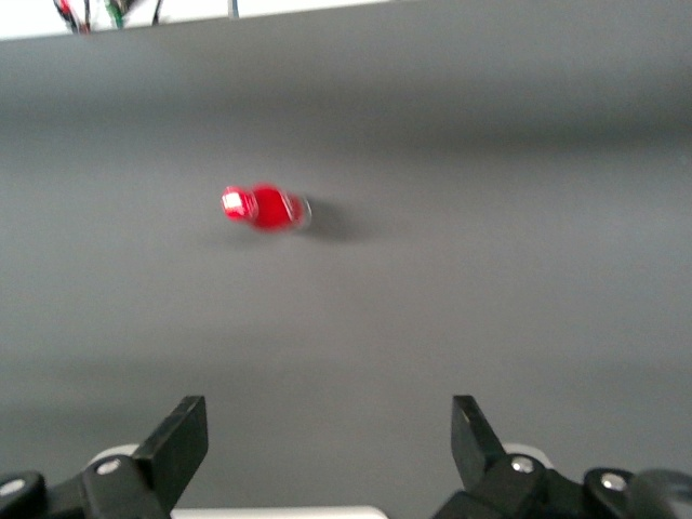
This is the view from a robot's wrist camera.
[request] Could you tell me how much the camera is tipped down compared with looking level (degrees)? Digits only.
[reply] 82
